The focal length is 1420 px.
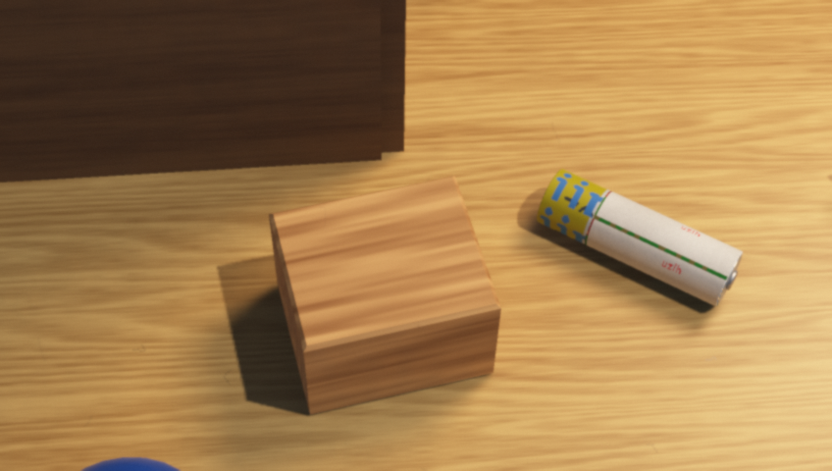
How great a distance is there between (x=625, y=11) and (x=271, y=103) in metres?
0.162

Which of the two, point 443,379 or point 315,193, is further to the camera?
point 315,193

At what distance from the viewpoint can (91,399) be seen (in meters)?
0.471

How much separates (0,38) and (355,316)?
0.482 ft

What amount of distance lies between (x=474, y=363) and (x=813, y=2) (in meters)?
0.226

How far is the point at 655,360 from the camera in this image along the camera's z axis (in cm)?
48.2

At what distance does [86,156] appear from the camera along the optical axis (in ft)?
1.681

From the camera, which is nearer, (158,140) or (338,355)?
(338,355)

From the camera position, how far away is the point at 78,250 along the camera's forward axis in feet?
1.654

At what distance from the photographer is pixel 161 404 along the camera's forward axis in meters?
0.470

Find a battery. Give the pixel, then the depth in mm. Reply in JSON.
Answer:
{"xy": [640, 236], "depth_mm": 488}

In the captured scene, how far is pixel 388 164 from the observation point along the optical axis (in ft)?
1.732

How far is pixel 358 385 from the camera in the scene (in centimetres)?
45.9

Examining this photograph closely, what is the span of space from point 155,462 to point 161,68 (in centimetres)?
13.9

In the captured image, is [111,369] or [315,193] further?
[315,193]

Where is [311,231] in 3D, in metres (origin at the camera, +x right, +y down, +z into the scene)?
(-0.034, -0.001, 0.457)

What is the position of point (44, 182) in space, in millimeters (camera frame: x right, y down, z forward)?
(-136, -20, 521)

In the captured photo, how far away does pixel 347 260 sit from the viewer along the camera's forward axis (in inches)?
17.75
